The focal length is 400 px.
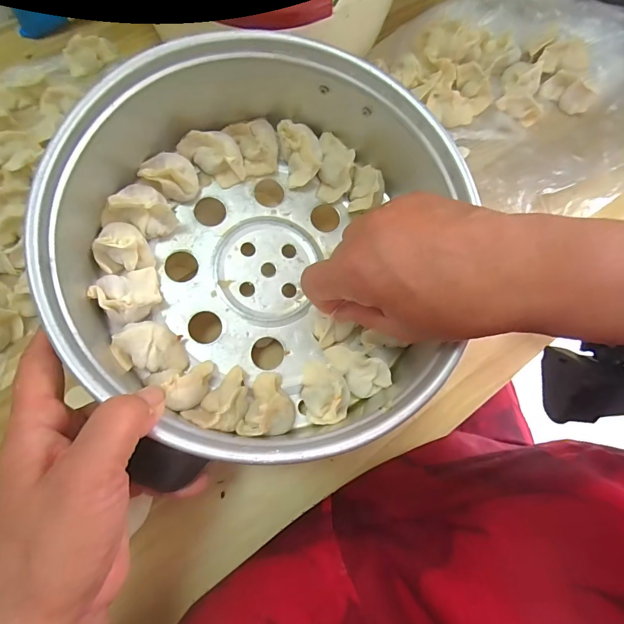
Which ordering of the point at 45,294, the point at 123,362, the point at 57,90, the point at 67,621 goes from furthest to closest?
the point at 57,90
the point at 123,362
the point at 45,294
the point at 67,621

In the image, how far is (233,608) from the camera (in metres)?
0.193

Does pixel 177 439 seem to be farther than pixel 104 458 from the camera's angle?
Yes

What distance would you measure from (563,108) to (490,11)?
127mm

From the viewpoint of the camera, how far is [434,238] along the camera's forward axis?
193mm

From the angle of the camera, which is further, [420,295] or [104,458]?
[420,295]

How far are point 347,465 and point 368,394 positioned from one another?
0.179 ft

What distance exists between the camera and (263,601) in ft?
0.613

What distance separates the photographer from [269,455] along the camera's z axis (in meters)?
0.202

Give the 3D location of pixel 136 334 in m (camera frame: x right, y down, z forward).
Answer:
(-0.112, 0.015, 0.256)

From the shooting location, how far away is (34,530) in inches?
6.05

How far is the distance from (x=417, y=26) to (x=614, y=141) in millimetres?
231

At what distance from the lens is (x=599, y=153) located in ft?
1.278

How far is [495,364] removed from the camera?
322 mm

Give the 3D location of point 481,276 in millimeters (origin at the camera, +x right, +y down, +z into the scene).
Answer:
(80, -17, 188)

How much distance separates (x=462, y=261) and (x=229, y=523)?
0.235 m

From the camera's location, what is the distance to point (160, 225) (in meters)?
0.290

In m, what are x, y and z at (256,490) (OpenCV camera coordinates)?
(-0.041, 0.130, 0.290)

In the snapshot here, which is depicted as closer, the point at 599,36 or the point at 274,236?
the point at 274,236

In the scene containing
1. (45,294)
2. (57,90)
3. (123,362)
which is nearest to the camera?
(45,294)

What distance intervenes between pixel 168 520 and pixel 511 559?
217 millimetres

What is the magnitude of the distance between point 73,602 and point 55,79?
0.435 metres

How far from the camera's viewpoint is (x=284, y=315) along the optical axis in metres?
0.308
